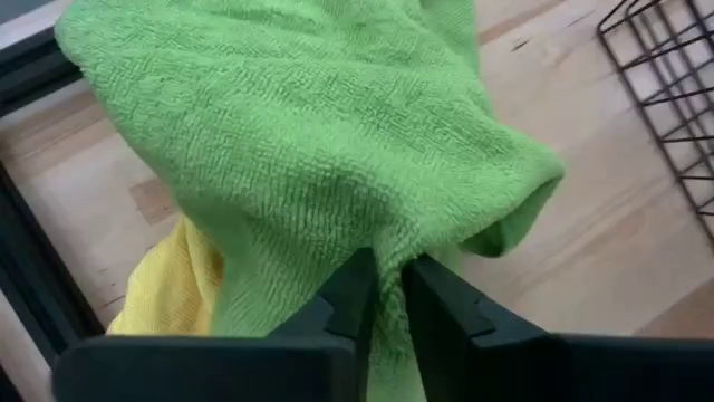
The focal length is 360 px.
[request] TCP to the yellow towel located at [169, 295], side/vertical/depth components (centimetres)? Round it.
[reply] Looks like 11 cm to the left, 5 cm down and 6 cm forward.
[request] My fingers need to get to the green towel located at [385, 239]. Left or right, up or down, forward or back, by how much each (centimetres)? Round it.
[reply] It's 0 cm to the left, 1 cm up and 0 cm back.
